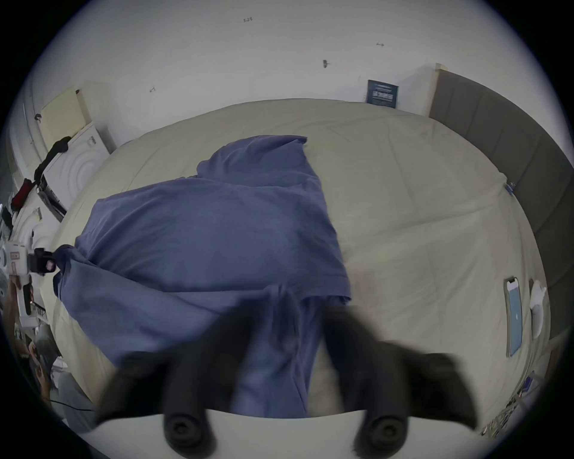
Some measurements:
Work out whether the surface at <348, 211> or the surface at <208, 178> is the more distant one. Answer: The surface at <208, 178>
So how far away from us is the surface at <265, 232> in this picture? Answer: Around 198 millimetres
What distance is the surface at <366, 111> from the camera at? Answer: Around 474 millimetres
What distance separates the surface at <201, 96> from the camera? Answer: Around 661 millimetres
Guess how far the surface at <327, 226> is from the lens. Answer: Around 193 millimetres
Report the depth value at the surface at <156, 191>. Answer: Around 255 millimetres
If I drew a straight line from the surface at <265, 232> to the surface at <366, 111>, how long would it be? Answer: Around 601 millimetres
